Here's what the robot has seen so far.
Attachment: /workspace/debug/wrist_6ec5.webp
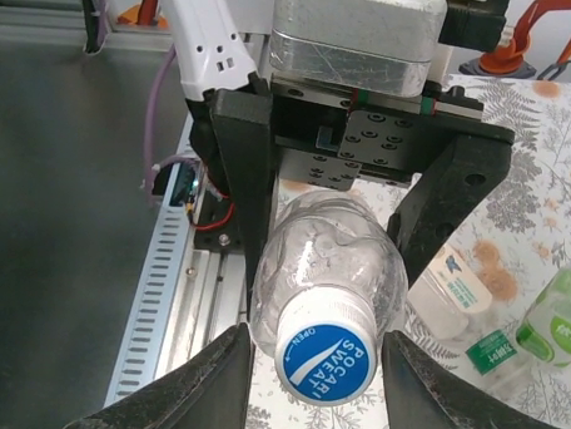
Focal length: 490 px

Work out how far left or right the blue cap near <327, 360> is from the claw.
0.4 centimetres to the right

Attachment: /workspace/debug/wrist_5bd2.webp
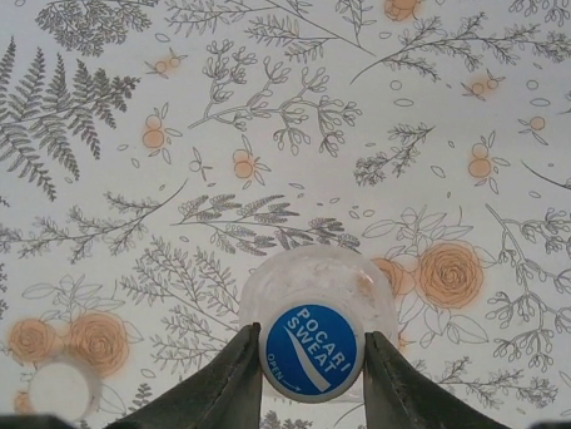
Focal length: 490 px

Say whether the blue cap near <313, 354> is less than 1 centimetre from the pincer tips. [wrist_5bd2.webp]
No

